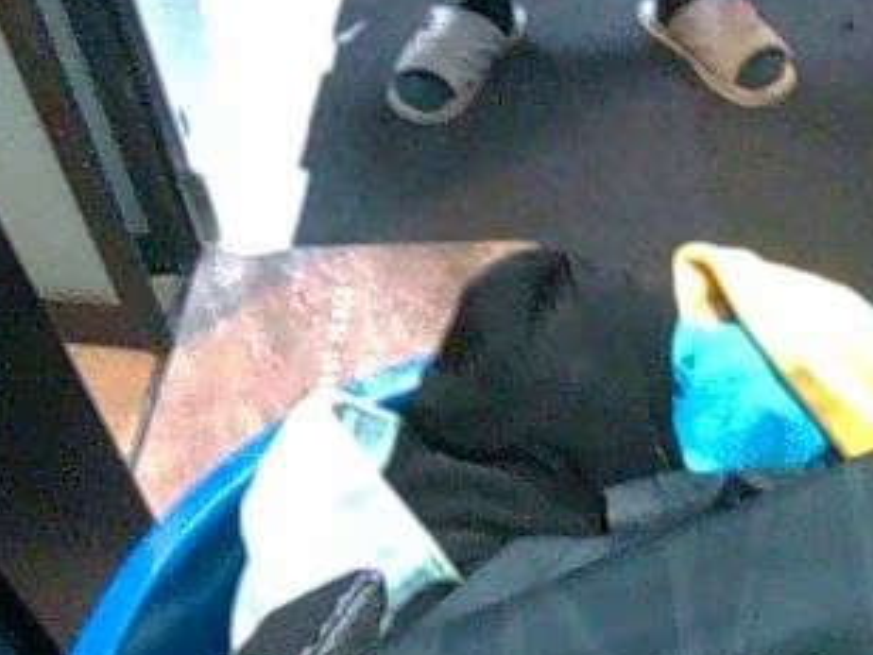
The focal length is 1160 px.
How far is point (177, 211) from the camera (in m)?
1.175
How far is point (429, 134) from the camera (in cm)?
135.4
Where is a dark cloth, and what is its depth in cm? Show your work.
Location: (542, 404)
Opposite edges: (431, 364), (648, 475)
Span in the image = √((648 - 431)² + (475 - 364)²) = 244 px
True span ≈ 8.1 cm
Distance from the camera = focal length × true span / span in the image = 1160 × 8.1 / 244 = 38.5 cm
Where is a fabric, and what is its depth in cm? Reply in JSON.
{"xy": [735, 418], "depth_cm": 37.5}
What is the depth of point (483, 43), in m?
1.388
